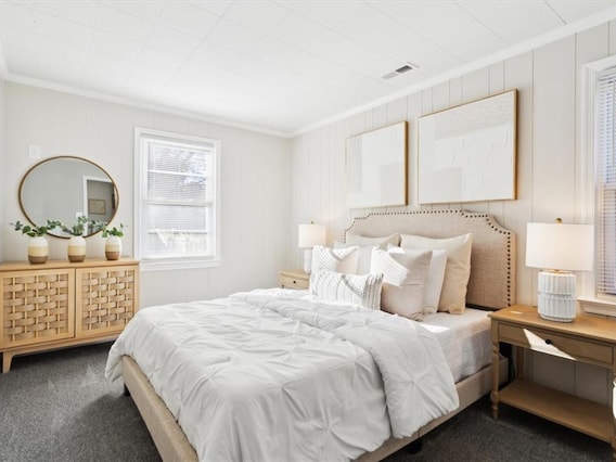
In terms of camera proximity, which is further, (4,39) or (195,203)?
(195,203)

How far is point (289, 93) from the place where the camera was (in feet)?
11.5

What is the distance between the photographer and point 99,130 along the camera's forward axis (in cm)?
355

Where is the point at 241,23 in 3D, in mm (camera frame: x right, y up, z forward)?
(-445, 1387, 2312)

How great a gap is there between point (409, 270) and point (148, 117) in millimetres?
3237

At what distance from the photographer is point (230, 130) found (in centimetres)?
444

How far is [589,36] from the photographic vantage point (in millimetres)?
2255

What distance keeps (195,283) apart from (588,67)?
4049 mm

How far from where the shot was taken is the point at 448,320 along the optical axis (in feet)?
7.73

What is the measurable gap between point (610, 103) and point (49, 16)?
3.63m

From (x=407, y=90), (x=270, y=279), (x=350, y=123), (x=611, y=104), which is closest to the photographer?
(x=611, y=104)

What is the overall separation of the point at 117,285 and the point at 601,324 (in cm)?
371

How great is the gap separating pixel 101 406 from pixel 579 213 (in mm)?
3410

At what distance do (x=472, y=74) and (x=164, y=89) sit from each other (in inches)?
111

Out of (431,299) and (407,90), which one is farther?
(407,90)

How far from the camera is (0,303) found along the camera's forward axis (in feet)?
8.80

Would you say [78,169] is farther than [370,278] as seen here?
Yes

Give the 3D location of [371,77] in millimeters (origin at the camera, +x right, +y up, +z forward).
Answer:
(569, 1376, 3123)

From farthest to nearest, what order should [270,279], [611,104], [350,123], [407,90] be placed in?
[270,279] → [350,123] → [407,90] → [611,104]

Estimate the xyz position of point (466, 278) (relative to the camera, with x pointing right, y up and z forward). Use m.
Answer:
(1.19, -0.35, 2.62)

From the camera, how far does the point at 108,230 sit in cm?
353

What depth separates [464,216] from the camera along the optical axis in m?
2.86

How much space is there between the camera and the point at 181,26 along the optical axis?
2338 mm
